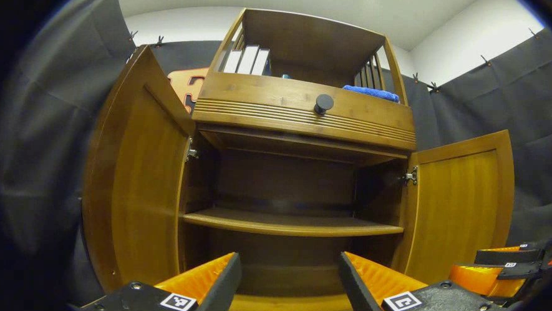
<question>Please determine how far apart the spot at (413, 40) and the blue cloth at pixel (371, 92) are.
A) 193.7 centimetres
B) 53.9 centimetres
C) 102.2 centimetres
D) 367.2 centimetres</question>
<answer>A</answer>
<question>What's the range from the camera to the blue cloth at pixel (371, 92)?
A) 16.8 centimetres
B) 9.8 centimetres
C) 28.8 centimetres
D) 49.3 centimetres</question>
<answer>D</answer>
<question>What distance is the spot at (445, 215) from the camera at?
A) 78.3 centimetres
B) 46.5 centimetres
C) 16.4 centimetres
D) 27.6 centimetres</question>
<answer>D</answer>
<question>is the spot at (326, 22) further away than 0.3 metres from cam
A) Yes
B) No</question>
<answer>A</answer>
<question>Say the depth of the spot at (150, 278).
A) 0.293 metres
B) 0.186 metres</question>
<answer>B</answer>
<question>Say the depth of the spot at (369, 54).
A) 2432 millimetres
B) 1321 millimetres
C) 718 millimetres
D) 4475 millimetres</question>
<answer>C</answer>
